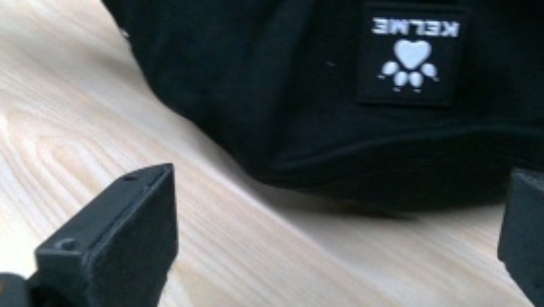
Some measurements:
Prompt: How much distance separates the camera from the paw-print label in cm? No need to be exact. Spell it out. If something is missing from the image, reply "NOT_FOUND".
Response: Thirteen centimetres

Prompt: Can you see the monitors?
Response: Nope

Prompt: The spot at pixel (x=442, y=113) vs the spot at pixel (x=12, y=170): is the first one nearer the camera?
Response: Yep

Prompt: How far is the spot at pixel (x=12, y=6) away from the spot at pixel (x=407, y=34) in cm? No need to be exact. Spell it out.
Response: Thirty-six centimetres

